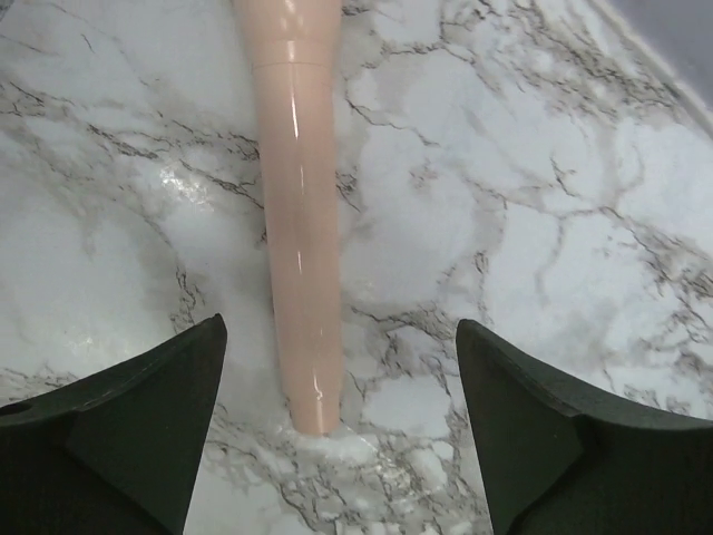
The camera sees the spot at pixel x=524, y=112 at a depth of 9.7 inches.
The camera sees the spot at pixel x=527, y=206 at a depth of 10.1 inches.
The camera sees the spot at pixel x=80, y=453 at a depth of 2.8 inches.
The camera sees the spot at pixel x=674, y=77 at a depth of 10.6 inches.
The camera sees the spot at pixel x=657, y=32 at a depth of 10.1 inches.
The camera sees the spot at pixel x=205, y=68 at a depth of 8.0 inches.
